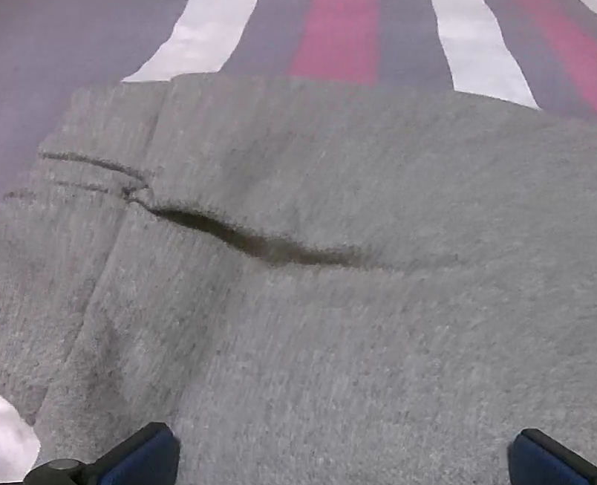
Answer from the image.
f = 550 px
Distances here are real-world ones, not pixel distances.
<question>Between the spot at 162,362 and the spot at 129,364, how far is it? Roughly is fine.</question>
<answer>10 mm.</answer>
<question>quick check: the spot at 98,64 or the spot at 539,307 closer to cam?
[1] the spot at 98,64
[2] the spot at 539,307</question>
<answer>2</answer>
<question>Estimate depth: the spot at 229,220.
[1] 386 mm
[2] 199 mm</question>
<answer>2</answer>
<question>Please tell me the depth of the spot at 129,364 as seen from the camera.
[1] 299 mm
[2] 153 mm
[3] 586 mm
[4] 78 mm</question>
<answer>2</answer>
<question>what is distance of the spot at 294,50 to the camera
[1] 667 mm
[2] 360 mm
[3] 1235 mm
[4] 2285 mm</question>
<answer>2</answer>
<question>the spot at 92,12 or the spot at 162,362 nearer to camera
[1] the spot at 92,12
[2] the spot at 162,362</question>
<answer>2</answer>
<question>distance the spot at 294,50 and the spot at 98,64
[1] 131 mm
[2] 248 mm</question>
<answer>1</answer>
